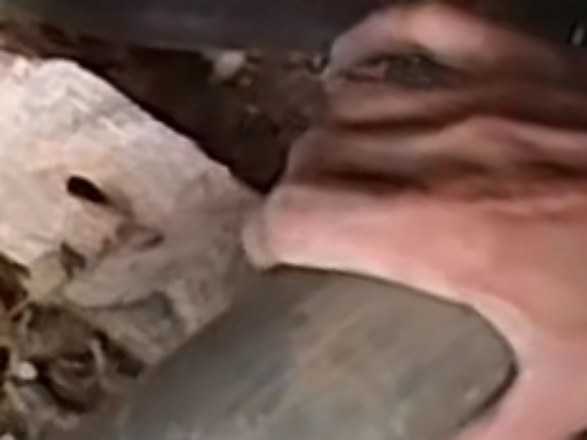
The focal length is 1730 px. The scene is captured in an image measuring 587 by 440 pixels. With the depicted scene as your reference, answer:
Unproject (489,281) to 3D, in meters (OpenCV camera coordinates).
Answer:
(0.052, 0.016, 0.466)

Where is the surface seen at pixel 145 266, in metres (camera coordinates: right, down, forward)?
(-0.050, 0.016, 0.583)

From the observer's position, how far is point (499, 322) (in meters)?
0.479

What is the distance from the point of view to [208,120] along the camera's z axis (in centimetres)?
65.3

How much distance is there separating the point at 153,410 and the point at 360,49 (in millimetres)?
133

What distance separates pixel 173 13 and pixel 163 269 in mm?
117

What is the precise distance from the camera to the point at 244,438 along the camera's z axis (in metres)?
0.463

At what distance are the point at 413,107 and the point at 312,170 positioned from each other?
0.118 ft

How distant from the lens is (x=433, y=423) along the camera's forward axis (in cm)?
49.2

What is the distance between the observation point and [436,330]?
0.481m

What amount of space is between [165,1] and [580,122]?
0.722ft

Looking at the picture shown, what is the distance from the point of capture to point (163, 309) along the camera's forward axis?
1.862 ft

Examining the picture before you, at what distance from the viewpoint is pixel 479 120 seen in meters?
0.471

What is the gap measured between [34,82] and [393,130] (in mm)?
154

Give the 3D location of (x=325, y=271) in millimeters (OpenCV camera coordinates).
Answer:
(9, 14, 483)

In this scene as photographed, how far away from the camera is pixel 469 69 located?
0.507 m

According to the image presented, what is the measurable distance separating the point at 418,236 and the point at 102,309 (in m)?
0.150

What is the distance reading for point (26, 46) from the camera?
58.9 centimetres
